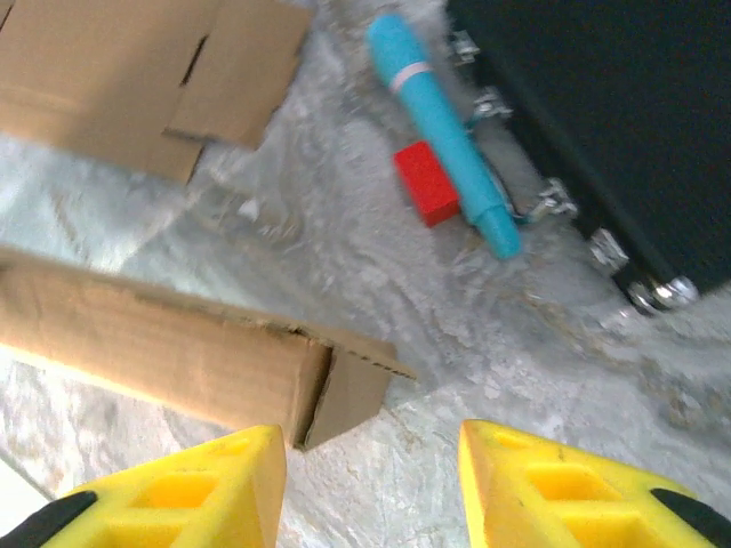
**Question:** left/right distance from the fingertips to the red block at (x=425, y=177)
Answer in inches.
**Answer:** Right by 1.8 inches

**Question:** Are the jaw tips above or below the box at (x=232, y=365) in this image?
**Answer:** Below

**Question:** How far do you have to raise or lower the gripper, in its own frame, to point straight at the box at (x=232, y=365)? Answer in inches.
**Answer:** Down by 1.7 inches

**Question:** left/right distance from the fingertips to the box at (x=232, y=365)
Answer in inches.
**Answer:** Left by 2.3 inches

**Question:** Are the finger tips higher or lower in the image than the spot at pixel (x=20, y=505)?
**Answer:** Higher

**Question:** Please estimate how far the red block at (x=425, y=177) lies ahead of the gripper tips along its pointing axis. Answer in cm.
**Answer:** Around 27.7 centimetres

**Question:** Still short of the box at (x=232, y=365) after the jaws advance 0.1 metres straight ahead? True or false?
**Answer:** False

